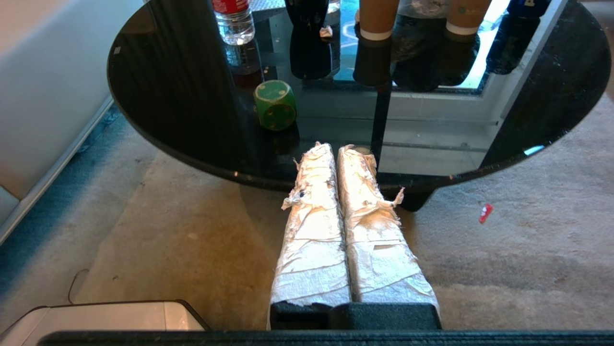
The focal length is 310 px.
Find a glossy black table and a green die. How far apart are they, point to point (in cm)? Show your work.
Glossy black table: at (551, 96), depth ≈ 45.0 cm
Green die: at (274, 105), depth ≈ 39.9 cm
Difference across the image ≈ 40.4 cm
Depth difference = 45.0 - 39.9 = 5.1 cm
Total distance = sqrt(difference across the image^2 + depth difference^2) = sqrt(40.4^2 + 5.1^2) = 40.7 cm
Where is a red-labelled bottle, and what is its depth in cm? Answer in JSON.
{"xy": [233, 19], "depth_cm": 55.4}
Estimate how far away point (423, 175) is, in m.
0.38
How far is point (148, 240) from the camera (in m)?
0.84
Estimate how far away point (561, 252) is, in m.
0.75
